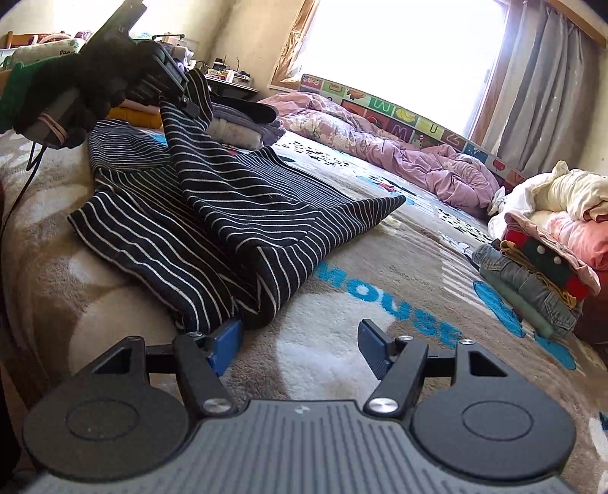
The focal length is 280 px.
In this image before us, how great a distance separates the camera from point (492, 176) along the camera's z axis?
1324 millimetres

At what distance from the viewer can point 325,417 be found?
0.175 feet

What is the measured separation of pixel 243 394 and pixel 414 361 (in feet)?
0.275

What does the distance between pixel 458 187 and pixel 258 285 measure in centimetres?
139.7

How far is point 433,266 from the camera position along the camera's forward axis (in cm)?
35.6

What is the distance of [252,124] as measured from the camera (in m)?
0.592

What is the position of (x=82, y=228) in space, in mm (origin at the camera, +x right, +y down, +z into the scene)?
(-158, -21, 161)

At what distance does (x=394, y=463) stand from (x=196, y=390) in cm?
4.9

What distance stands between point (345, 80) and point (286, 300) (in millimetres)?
2044

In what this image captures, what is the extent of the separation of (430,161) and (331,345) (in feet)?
5.241

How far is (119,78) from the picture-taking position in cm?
18.3

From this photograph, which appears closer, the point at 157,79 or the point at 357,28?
the point at 157,79

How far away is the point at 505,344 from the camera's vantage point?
0.759ft

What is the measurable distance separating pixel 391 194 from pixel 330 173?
0.673 ft

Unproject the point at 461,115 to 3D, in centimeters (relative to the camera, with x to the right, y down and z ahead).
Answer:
(111.2, -97.5, 155.1)

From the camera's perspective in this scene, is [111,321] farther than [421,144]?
No

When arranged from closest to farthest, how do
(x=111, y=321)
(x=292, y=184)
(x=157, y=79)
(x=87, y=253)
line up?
(x=111, y=321) < (x=87, y=253) < (x=157, y=79) < (x=292, y=184)

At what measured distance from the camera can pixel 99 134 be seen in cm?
34.4

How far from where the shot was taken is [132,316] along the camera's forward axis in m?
0.137

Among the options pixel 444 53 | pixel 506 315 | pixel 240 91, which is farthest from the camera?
pixel 240 91

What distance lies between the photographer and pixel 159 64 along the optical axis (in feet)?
0.644

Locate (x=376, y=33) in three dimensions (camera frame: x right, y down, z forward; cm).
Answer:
(55.0, -161.1, 152.0)

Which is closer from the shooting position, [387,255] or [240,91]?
[387,255]
